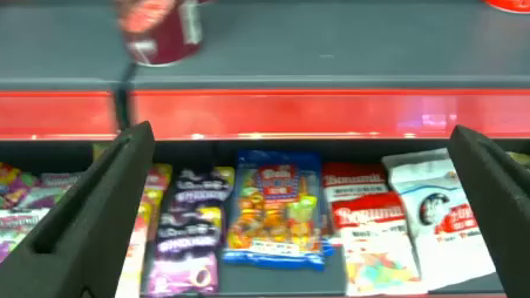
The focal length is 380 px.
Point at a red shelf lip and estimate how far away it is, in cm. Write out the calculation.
Location: (217, 114)
Edge pixels: (390, 89), (390, 137)
Span in the image = 137 − 89 = 48 px
Real span ≈ 3.9 cm
Depth = focal length × real span ÷ span in the image = 380 × 3.9 ÷ 48 = 30.9 cm
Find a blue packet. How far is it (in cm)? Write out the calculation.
Location: (273, 239)
Edge pixels: (232, 207), (320, 211)
Span in the image = √((320 − 232)² + (211 − 207)²) = 88 px
Real span ≈ 15.4 cm
Depth = focal length × real span ÷ span in the image = 380 × 15.4 ÷ 88 = 66.5 cm
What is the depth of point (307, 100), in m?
0.30
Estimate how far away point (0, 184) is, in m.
0.71
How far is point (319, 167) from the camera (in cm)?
73.5
